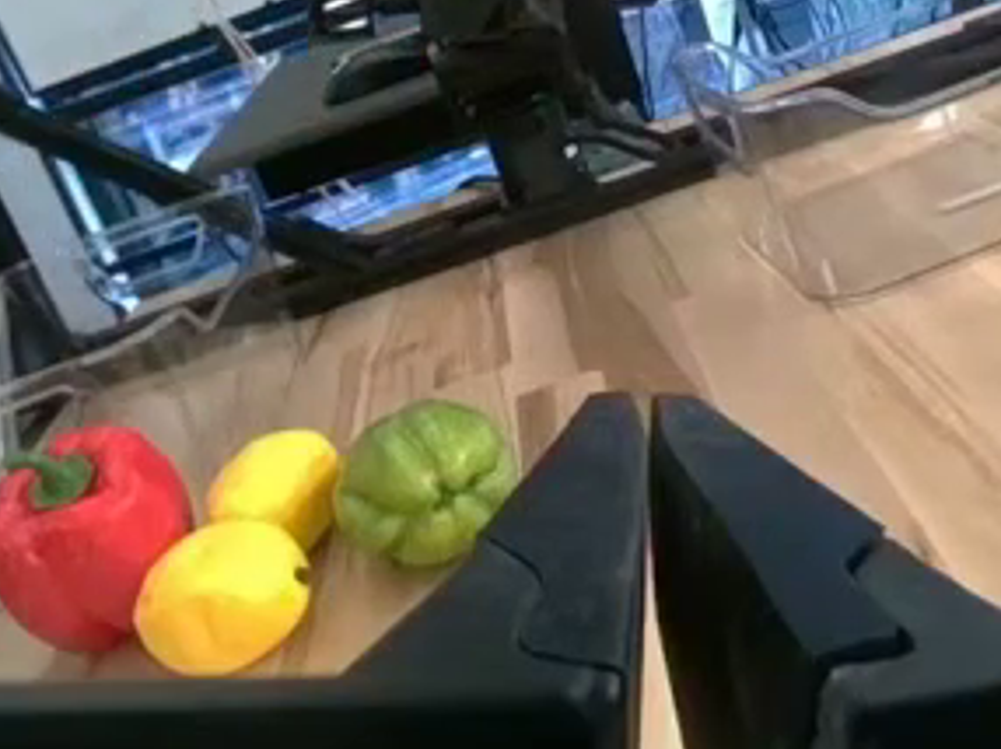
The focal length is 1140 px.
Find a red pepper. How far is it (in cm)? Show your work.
Location: (85, 523)
Endpoints: (28, 628), (136, 431)
Span in pixels = √((136 − 28)² + (628 − 431)²) = 225 px
Real span ≈ 8.4 cm
Distance from the camera = focal length × real span / span in pixels = 1140 × 8.4 / 225 = 42.6 cm
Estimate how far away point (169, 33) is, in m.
3.325
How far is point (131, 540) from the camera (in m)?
0.440
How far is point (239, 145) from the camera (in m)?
1.122
